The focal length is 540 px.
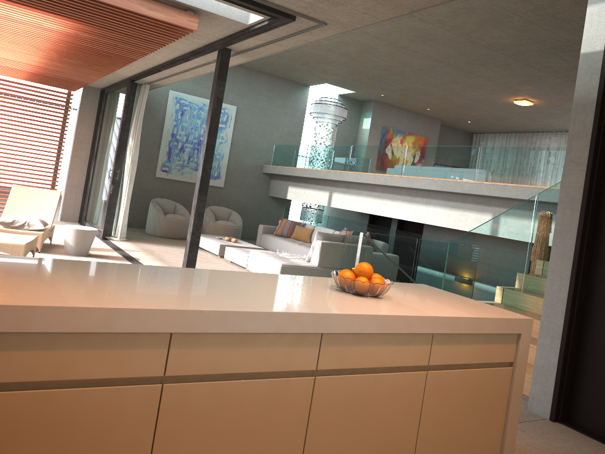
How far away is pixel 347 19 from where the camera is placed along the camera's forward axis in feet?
15.3

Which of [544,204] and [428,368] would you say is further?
[544,204]

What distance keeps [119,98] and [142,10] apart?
5.66 metres

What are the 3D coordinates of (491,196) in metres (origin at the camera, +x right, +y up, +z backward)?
(2.84, 0.45, -8.12)

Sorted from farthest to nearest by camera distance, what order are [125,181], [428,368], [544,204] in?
[125,181], [544,204], [428,368]

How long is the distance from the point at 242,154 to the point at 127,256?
231 inches

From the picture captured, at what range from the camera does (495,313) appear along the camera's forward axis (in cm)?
281

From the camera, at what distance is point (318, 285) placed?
2768 mm

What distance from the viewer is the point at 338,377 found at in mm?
2237

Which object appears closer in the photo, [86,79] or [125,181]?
[86,79]

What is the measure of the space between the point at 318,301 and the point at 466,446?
1088 millimetres

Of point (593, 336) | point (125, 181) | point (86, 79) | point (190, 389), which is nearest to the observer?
point (190, 389)

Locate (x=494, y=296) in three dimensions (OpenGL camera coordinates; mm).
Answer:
(2078, -750, -5930)

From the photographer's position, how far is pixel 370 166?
10585mm

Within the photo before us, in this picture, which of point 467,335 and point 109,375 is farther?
point 467,335

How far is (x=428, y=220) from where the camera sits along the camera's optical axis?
925 centimetres

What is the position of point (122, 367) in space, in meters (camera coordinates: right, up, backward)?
(-0.57, -0.45, -1.77)

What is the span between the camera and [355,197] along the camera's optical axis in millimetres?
11025

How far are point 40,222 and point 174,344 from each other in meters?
6.62

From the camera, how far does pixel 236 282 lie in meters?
2.49

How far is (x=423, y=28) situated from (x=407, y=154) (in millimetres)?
2257

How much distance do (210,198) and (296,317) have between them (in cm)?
1155

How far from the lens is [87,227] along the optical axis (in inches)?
315
